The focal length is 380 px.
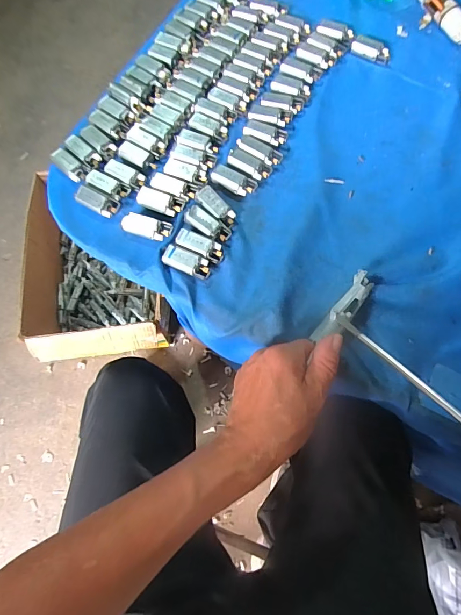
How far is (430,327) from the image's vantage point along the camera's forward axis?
0.343 m

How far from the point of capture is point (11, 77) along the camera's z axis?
1319 mm

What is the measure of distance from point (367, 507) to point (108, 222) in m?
0.406

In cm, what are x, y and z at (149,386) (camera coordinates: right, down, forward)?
(-10.0, 9.6, 46.7)

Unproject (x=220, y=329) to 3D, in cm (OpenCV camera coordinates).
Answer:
(-1.0, 2.0, 35.8)

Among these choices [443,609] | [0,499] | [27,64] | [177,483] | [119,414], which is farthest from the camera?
[27,64]

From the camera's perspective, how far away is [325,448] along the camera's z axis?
0.487 metres

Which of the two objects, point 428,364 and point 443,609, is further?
point 443,609

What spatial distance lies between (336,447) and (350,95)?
1.365ft

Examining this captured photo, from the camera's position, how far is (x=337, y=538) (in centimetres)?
39.5

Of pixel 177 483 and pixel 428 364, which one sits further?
pixel 428 364

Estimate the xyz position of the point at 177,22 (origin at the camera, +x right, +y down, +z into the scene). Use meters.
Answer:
(-0.065, -0.349, 0.466)

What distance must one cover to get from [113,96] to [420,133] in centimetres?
34.2

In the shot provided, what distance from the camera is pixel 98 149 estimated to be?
406mm

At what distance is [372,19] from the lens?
477 millimetres

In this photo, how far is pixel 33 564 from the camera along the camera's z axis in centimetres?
23.7

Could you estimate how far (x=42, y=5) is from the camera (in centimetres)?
141.8

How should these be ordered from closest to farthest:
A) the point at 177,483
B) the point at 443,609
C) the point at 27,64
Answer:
1. the point at 177,483
2. the point at 443,609
3. the point at 27,64

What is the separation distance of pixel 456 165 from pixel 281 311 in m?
0.254

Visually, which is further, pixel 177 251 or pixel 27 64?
pixel 27 64

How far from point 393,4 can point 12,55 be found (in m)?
1.433

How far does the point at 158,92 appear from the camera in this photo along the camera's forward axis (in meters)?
0.432

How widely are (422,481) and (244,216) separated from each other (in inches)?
24.25
